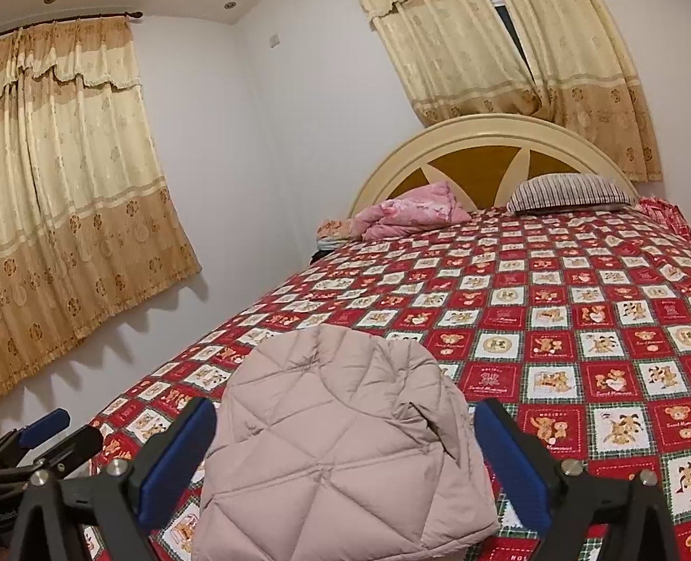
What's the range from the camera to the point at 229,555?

About 0.17 m from the camera.

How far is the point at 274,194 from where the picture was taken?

2.25 m, roughly.

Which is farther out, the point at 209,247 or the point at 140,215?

The more distant is the point at 209,247.

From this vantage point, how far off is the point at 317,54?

The point at 317,54 sits about 1.77 m away.

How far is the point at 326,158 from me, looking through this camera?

Estimated at 2.04 m.

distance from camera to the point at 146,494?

Depth: 0.06 m.

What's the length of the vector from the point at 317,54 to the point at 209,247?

That's roughly 1.48 m.

